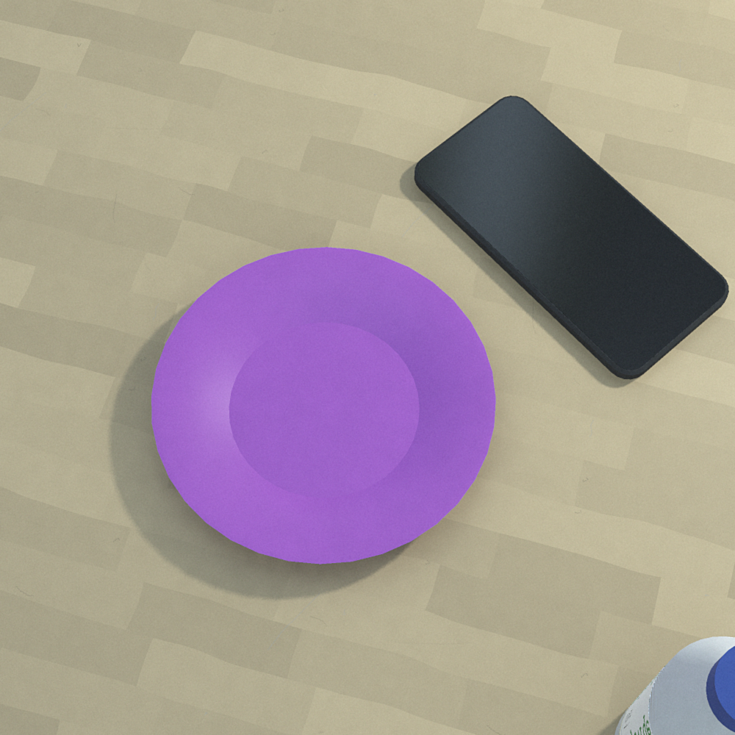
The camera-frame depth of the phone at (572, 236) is 69.7 centimetres.
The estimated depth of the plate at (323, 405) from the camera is 66.3 centimetres.
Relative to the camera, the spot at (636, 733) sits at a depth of 55.1 centimetres.
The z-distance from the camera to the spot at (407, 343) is 67.3 centimetres.
